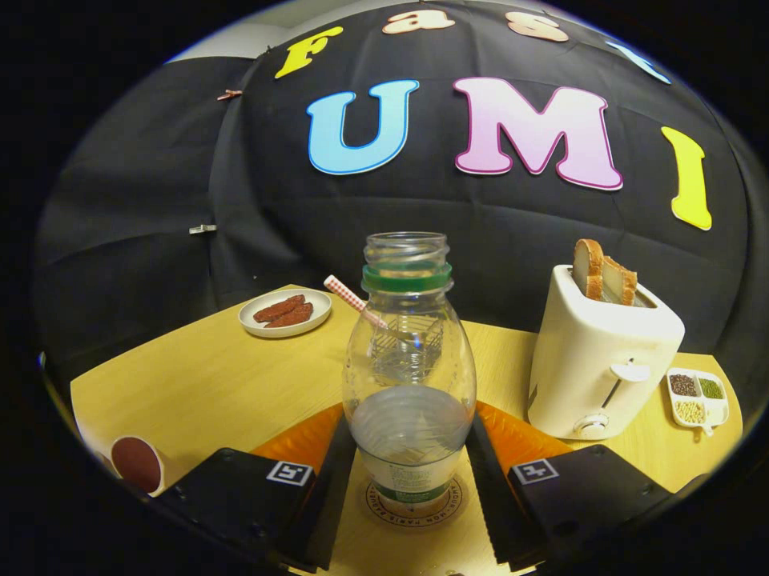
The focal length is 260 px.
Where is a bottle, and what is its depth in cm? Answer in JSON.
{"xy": [408, 374], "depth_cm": 9.3}
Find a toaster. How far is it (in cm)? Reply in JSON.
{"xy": [607, 345], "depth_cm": 15.2}
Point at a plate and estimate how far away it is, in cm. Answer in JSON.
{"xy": [319, 298], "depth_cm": 57.3}
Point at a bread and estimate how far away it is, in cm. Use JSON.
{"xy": [589, 254], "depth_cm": 21.1}
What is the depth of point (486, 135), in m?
0.42
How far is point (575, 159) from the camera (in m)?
0.37
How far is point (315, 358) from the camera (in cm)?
38.1
